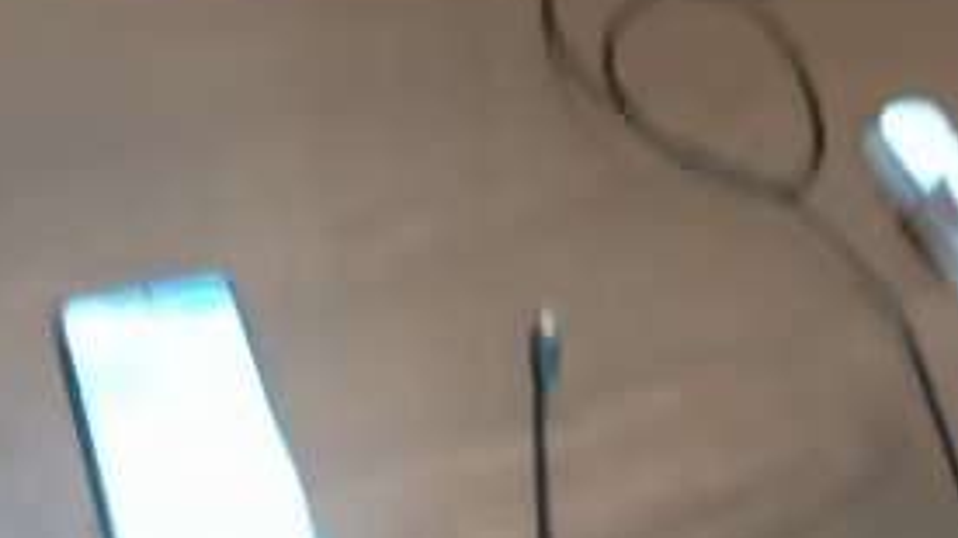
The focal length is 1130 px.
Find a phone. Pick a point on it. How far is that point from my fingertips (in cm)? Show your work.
Where the fingertips would meet: pixel (450, 529), depth ≈ 9.5 cm
Phone: pixel (199, 487), depth ≈ 44.5 cm
Forward = object depth - fingertip depth = 44.5 - 9.5 = 35.0 cm
Right of the fingertips ≈ -10.3 cm
Down from the fingertips ≈ 10.8 cm
Straight-line distance = sqrt(forward^2 + right^2 + down^2) = sqrt(35.0^2 + (-10.3)^2 + 10.8^2) = 38.0 cm
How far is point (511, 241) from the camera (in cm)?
58.0
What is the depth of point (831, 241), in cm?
66.8
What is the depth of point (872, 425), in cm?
59.7
